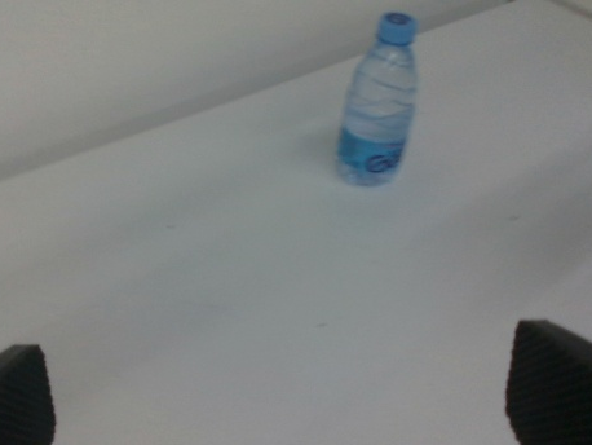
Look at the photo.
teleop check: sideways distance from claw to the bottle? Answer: right 10.7 centimeters
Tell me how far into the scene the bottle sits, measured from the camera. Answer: 51.6 centimeters
